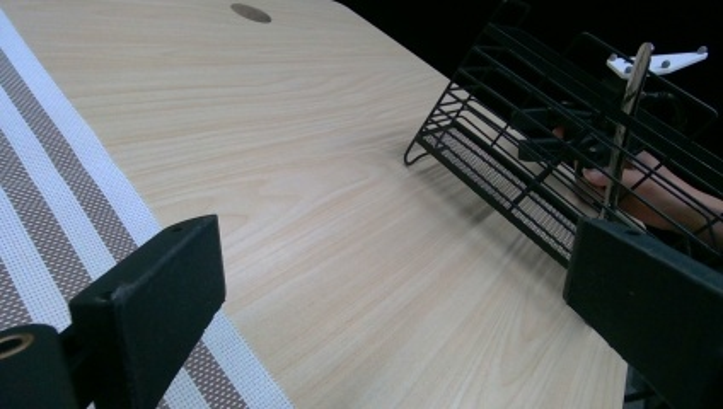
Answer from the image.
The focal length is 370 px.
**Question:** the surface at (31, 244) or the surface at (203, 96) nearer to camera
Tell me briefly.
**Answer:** Looks like the surface at (31, 244).

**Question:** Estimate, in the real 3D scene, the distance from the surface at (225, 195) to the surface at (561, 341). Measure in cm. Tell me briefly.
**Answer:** Looks like 24.1 cm.

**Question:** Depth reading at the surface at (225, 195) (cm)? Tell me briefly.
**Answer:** 22.3 cm, roughly.

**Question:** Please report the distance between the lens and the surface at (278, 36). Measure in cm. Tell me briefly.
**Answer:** 43.6 cm.

